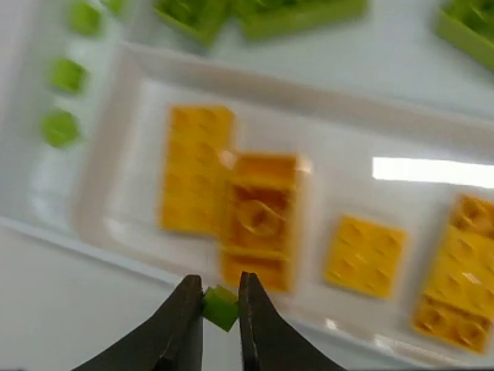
Determine whether the white tray at [83, 197] or the yellow lego at [366, 250] is closer to the camera.
yellow lego
How wide must the gripper open to fit around the small square studded green brick at [70, 75] in cm? Number only.
1.9
For my lab report, what is the width of the yellow lego at [366, 250] in cm? Number only.
3.2
As seen in the photo, which lies farther from the camera: the small lime green lego at [219, 304] or the small square studded green brick at [70, 75]?
small square studded green brick
